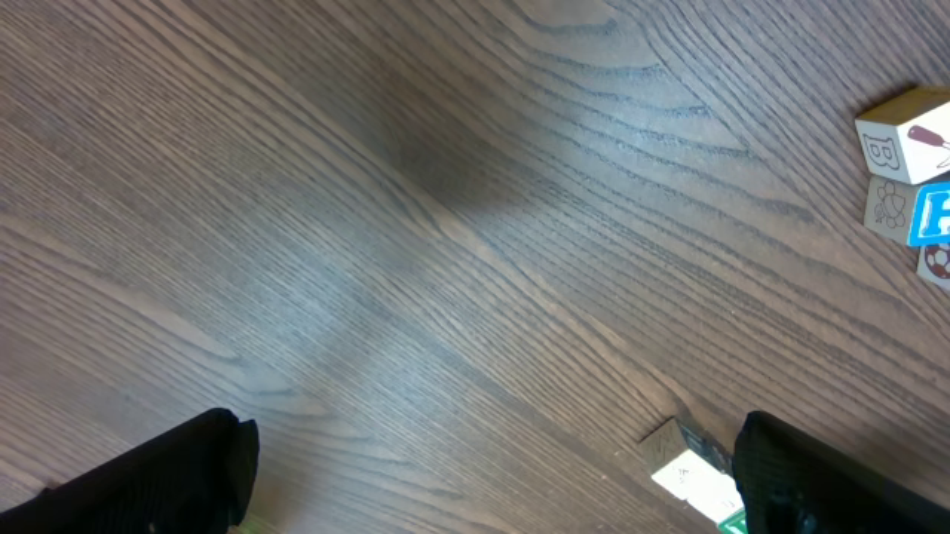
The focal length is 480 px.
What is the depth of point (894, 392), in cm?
29.3
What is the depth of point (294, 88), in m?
0.240
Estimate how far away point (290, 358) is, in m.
0.303
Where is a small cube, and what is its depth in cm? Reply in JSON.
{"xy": [906, 126], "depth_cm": 20.6}
